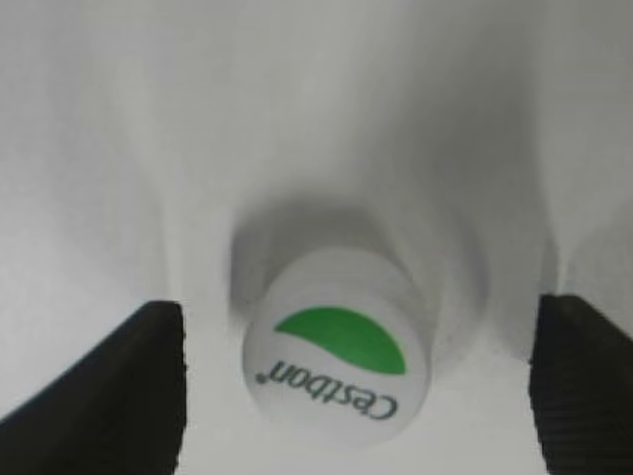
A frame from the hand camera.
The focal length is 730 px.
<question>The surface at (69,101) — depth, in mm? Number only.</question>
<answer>121</answer>
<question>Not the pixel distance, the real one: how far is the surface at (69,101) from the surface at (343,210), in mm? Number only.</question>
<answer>47</answer>
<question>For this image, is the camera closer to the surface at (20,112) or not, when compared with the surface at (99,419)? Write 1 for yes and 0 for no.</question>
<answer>0</answer>
